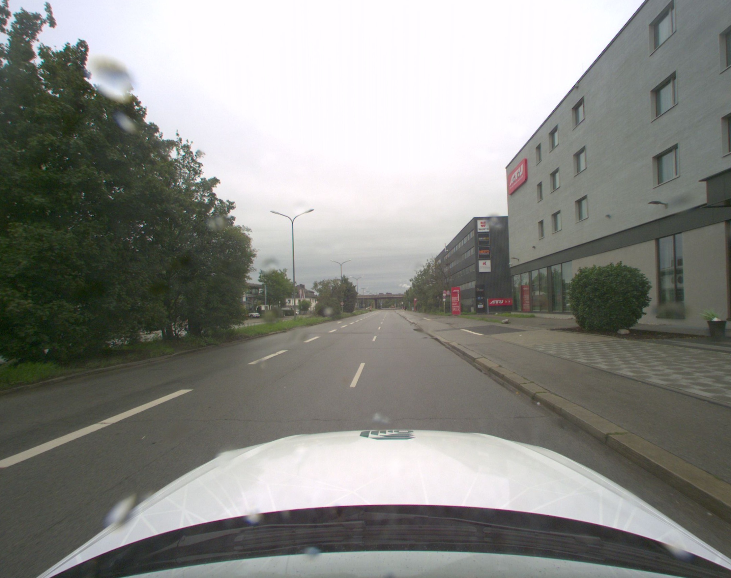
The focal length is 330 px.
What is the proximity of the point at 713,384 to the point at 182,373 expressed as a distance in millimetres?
10499

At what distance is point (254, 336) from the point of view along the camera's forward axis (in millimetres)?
17519

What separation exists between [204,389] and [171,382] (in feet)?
4.43

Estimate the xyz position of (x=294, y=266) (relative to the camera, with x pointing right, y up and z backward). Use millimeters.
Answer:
(-6382, 1980, -30795)

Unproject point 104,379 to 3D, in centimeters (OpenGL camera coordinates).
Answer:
(-578, -201, -752)

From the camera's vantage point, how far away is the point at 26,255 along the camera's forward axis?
7012mm

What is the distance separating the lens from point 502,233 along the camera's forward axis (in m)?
41.1

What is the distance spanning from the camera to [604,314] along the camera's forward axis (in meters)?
11.6

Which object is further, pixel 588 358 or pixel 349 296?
pixel 349 296

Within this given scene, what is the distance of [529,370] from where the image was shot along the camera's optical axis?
6.64 meters

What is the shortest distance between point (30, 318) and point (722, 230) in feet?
70.2

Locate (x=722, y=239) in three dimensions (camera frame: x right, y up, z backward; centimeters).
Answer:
(1366, 187, -1184)

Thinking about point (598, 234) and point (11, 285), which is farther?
point (598, 234)

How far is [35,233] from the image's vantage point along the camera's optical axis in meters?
7.07

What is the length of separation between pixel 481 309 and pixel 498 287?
11.8 feet

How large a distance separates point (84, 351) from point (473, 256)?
40.2 metres

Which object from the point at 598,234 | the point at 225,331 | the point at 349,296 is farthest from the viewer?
the point at 349,296

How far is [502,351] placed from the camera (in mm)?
9412

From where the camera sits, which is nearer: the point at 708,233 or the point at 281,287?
the point at 708,233

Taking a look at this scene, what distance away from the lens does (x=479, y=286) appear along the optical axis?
4065 centimetres

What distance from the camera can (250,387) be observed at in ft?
20.8

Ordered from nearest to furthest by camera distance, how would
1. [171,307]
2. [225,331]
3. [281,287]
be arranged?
[171,307], [225,331], [281,287]

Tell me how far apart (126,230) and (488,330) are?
15.3m
